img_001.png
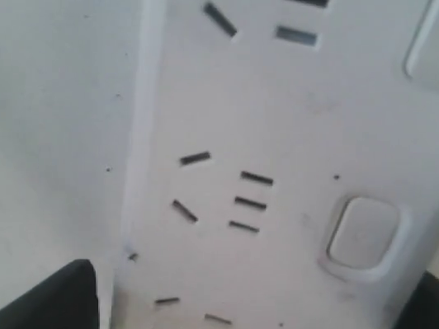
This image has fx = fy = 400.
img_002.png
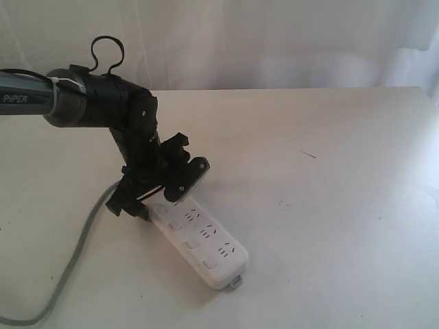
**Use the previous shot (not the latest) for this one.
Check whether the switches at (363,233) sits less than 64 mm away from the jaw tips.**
yes

